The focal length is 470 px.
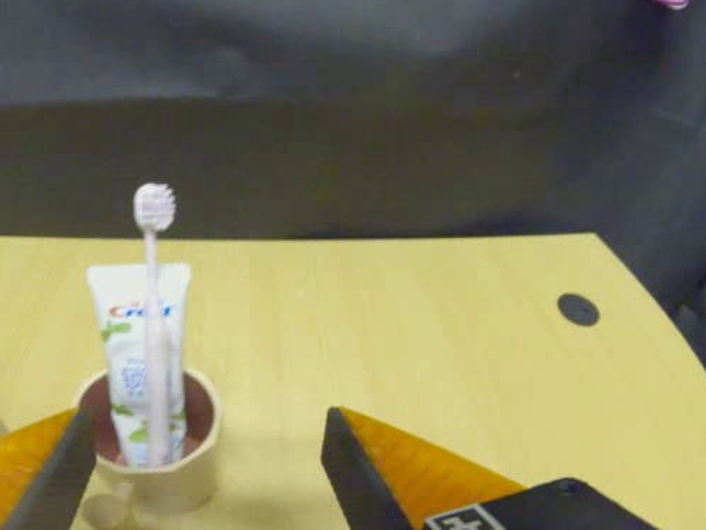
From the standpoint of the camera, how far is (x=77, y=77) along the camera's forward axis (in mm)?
354

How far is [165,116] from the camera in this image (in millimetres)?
403

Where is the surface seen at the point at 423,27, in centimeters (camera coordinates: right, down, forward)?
(8.4, -24.5, 39.1)

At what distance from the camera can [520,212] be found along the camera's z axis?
1.903 ft

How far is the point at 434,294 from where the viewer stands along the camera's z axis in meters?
0.49

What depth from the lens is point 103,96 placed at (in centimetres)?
37.2

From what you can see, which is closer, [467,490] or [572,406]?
[467,490]

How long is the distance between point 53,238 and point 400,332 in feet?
1.34

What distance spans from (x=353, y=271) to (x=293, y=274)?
64mm

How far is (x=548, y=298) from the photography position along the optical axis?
0.51 metres

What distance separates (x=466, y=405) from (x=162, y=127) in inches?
15.60

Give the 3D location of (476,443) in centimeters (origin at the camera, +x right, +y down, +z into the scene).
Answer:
(10.3, 14.8, 32.6)

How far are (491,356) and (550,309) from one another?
0.12m

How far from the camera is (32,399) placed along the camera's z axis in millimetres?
268

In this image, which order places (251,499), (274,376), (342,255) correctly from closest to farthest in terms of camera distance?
1. (251,499)
2. (274,376)
3. (342,255)

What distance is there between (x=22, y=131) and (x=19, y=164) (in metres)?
0.05

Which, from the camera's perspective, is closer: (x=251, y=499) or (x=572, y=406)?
(x=251, y=499)

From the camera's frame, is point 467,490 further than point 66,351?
No

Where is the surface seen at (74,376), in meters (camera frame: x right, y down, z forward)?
(-0.204, 0.100, 0.300)

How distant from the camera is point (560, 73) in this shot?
1.505 feet

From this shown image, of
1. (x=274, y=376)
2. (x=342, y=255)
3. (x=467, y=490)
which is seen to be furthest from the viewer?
(x=342, y=255)

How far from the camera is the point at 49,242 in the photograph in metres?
0.44

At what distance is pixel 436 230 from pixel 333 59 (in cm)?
26.4
